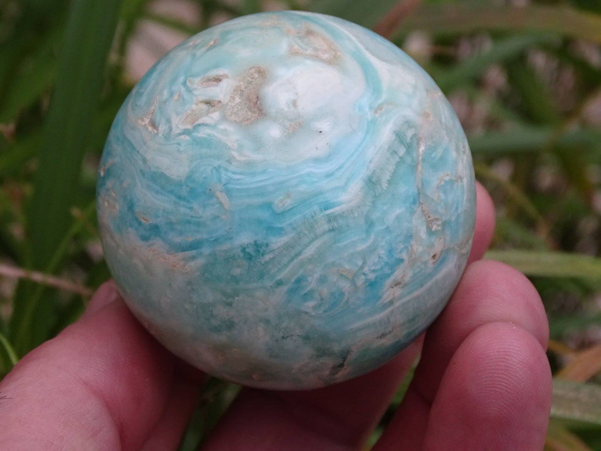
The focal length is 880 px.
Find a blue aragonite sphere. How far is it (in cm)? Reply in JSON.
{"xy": [286, 201], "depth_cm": 13.3}
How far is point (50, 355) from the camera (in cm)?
14.8
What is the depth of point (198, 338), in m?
0.140
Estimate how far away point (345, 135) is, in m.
0.136
